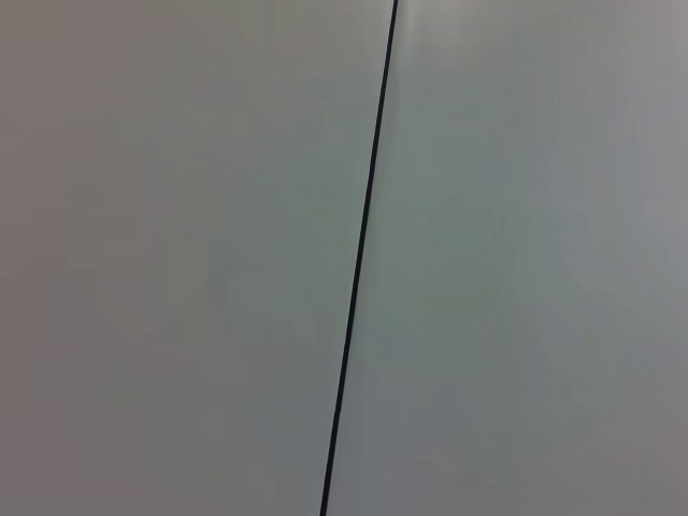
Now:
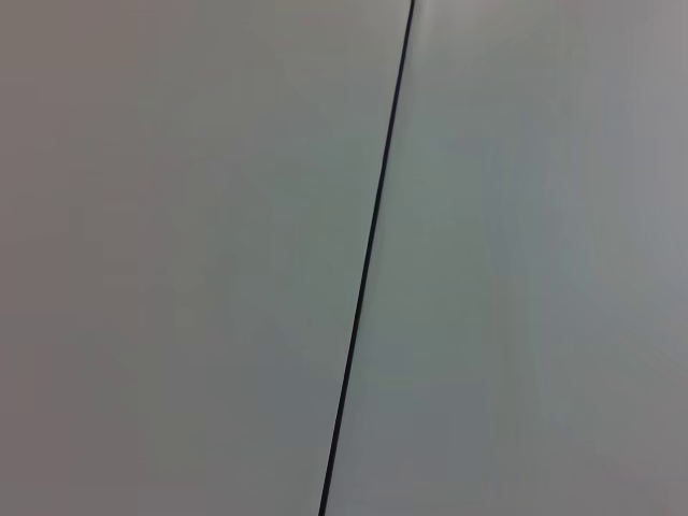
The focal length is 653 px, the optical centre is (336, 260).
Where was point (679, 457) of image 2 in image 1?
out of view
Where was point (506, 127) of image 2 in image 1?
[496, 122]
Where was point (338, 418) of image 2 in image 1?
[334, 422]
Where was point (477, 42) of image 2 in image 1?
[463, 38]
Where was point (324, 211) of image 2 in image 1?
[313, 213]
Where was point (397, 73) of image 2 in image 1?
[383, 72]
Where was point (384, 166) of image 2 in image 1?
[373, 165]
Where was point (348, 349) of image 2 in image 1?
[343, 352]
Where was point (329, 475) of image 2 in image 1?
[327, 481]
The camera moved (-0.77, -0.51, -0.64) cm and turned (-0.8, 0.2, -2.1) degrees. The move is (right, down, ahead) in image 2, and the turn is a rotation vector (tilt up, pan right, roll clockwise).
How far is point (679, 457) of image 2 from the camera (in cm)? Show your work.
Match in image 1: out of view, so can't triangulate
Depth ≈ 44.8 cm
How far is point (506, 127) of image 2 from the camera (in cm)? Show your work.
Match in image 1: (496, 122)
Lens distortion: small
Corrected for the turn = (496, 122) rotated by (0.8, -0.2, 2.1) degrees = (499, 119)
Shift in y = 119 - 127 = -8 px, too small to triangulate
Depth ≈ 53.7 cm
